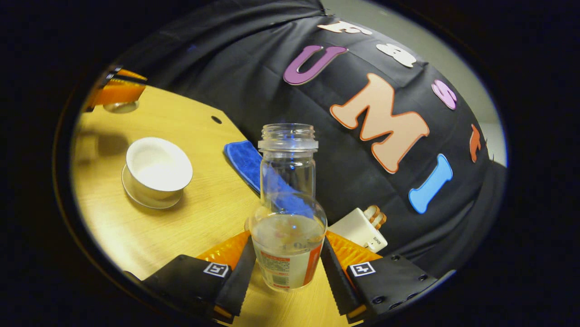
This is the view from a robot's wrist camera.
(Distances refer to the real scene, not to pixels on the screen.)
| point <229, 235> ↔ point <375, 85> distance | 68.4 cm |
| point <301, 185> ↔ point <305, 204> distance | 1.4 cm |
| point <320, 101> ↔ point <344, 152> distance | 23.0 cm |
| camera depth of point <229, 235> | 20.0 cm |
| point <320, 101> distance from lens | 48.1 cm |
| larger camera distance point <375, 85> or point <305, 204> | point <375, 85> |
